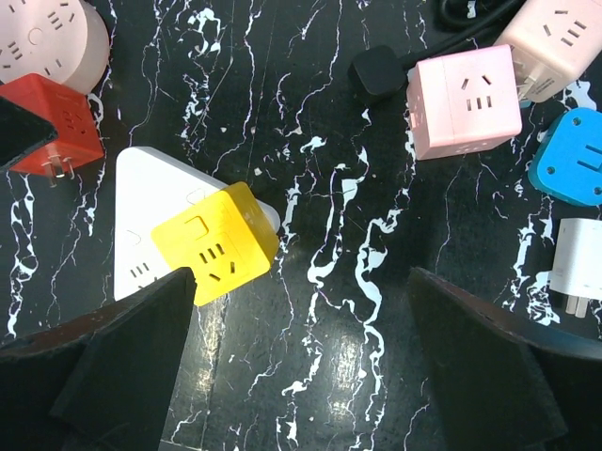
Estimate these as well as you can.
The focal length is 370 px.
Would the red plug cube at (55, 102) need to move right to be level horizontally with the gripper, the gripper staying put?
Yep.

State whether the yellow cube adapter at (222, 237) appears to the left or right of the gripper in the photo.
left

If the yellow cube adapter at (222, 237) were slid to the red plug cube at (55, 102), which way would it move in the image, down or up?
up

